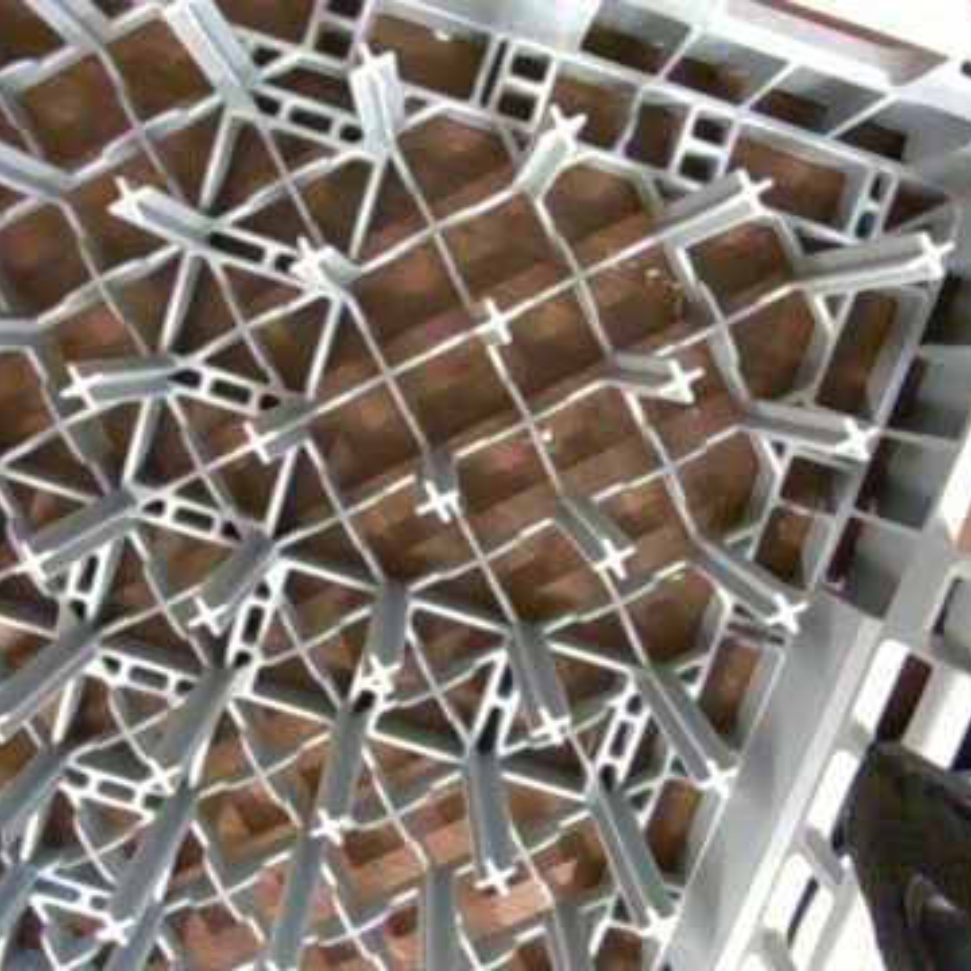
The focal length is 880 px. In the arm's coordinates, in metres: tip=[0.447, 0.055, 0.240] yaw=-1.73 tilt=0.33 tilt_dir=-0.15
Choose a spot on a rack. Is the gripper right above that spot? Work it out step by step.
Rack: pixel (373, 484)
Going straight down, the gripper lands at: (425, 500)
Error right in the picture ≈ -0.020 m
Error up in the picture ≈ 0.003 m
Picture right, in the arm's axes = (cos(yaw), sin(yaw)) = (cos(-1.73), sin(-1.73)) = (-0.159, -0.987)
Picture up, in the arm's axes = (-sin(yaw), cos(yaw)) = (0.987, -0.159)
Move = error right × picture right + error up × picture up = -0.020 × (-0.159, -0.987) + 0.003 × (0.987, -0.159) = (0.006, 0.019) m
Target = tip + move = (0.447, 0.055) + (0.006, 0.019) = (0.453, 0.074) m
Length of the move = √(0.006² + 0.019²) = 0.01992 m
Lined up (within 0.02 m)? 0.01992 < 0.02, so yes
